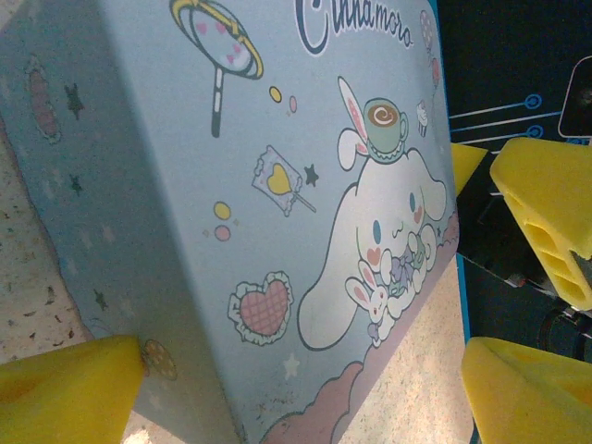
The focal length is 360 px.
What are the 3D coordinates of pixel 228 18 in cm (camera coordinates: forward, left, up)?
(7.1, 1.4, 4.0)

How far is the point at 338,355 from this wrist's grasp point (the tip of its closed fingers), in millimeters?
13

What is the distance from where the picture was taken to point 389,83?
5.18 inches

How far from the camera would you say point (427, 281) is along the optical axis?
15.9 centimetres

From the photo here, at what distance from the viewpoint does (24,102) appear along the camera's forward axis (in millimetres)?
84

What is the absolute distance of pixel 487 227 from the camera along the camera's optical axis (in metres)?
0.214

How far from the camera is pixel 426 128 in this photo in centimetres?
16.3

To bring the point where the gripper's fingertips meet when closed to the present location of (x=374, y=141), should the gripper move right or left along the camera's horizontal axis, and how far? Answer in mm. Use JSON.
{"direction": "right", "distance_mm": 25}

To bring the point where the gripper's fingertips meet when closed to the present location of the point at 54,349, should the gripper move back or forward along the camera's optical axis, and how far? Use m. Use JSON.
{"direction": "forward", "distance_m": 0.018}

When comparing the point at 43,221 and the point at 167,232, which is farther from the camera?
the point at 43,221

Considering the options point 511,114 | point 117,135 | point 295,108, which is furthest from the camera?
point 511,114

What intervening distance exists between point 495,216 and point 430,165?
7.7cm

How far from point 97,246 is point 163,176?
37mm

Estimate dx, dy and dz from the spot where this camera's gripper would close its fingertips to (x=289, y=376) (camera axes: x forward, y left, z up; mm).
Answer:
(-10, 3, -2)

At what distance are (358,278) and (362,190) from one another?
0.091 ft

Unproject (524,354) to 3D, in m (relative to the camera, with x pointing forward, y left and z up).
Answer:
(0.078, -0.050, -0.029)

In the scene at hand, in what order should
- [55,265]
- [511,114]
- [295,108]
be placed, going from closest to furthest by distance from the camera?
[295,108] < [55,265] < [511,114]

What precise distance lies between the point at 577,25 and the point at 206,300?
0.511 meters

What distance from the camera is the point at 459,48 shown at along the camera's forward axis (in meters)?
0.463

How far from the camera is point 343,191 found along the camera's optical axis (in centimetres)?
10.5

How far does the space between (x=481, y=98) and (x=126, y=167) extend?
50.1 centimetres

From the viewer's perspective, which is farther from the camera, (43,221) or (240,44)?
(43,221)

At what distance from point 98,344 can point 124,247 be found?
0.082 ft

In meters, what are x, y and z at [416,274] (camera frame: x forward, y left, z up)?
(0.149, -0.050, -0.022)

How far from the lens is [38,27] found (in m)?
0.068

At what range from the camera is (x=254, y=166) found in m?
0.077

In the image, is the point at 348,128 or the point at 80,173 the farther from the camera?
the point at 348,128
